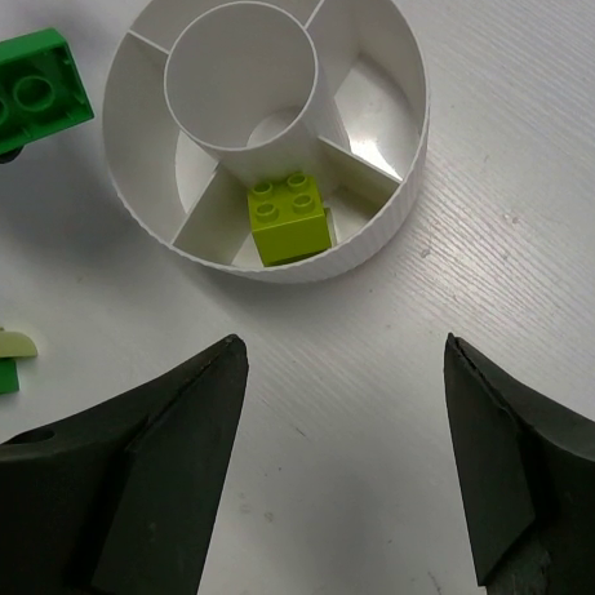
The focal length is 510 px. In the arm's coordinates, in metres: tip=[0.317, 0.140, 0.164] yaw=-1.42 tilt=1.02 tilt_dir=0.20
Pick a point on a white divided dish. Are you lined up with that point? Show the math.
White divided dish: at (249, 79)
Where the gripper would land if it went straight down: (377, 355)
Gap right in the picture: about -0.057 m
Gap up in the picture: about 0.132 m
Picture right, in the arm's axes = (cos(yaw), sin(yaw)) = (cos(-1.42), sin(-1.42)) = (0.150, -0.989)
Picture up, in the arm's axes = (-sin(yaw), cos(yaw)) = (0.989, 0.150)
Move = gap right * picture right + gap up * picture up = -0.057 * (0.150, -0.989) + 0.132 * (0.989, 0.150) = (0.122, 0.076) m
New position = tip + move = (0.317, 0.140) + (0.122, 0.076) = (0.439, 0.216) m
Distance to move = sqrt(0.122^2 + 0.076^2) = 0.144 m
Lined up (within 0.02 m)? 0.144 >= 0.02, so no
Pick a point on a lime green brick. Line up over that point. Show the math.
Lime green brick: at (289, 220)
Where the gripper would land if it went straight down: (377, 355)
Gap right in the picture: about -0.030 m
Gap up in the picture: about 0.054 m
Picture right, in the arm's axes = (cos(yaw), sin(yaw)) = (cos(-1.42), sin(-1.42)) = (0.150, -0.989)
Picture up, in the arm's axes = (-sin(yaw), cos(yaw)) = (0.989, 0.150)
Move = gap right * picture right + gap up * picture up = -0.030 * (0.150, -0.989) + 0.054 * (0.989, 0.150) = (0.049, 0.038) m
New position = tip + move = (0.317, 0.140) + (0.049, 0.038) = (0.366, 0.178) m
Distance to move = sqrt(0.049^2 + 0.038^2) = 0.062 m
Lined up already (within 0.02 m)? 0.062 >= 0.02, so no
